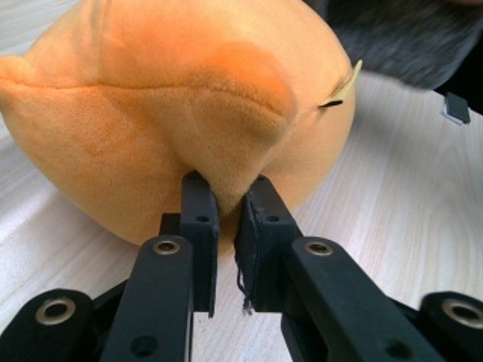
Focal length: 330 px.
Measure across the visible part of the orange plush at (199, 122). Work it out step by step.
True size: about 12.4 cm
Edge pixels: (6, 122), (350, 122)
Size in the image = 350 - 6 = 344 px
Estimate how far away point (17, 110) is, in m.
0.099
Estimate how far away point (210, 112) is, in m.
0.086
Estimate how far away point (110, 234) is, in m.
0.156
